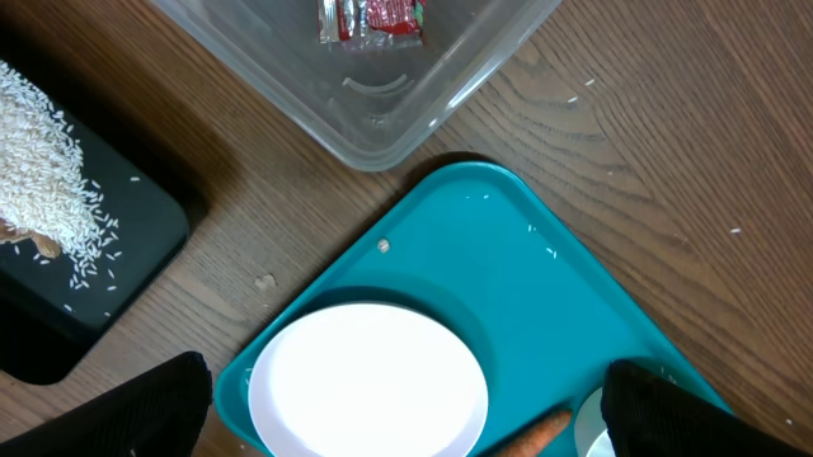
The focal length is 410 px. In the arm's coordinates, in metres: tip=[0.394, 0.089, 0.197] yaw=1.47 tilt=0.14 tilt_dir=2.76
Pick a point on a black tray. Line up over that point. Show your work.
Black tray: at (48, 334)
Spot straight below the gripper: (395, 187)
Offset right in the image ≈ -0.267 m
Offset up in the image ≈ -0.116 m
Image right, in the arm's axes = (cos(yaw), sin(yaw)) = (cos(1.47), sin(1.47)) = (0.101, 0.995)
Image up, in the arm's axes = (-sin(yaw), cos(yaw)) = (-0.995, 0.101)
Move = offset right · image right + offset up · image up = -0.267 · (0.101, 0.995) + (-0.116) · (-0.995, 0.101) = (0.088, -0.277) m
Target = tip + move = (0.394, 0.089) + (0.088, -0.277) = (0.482, -0.188) m
Length of the move = √(0.088² + (-0.277)²) = 0.291 m
Lined up before moving (within 0.02 m)? 0.291 ≥ 0.02, so no
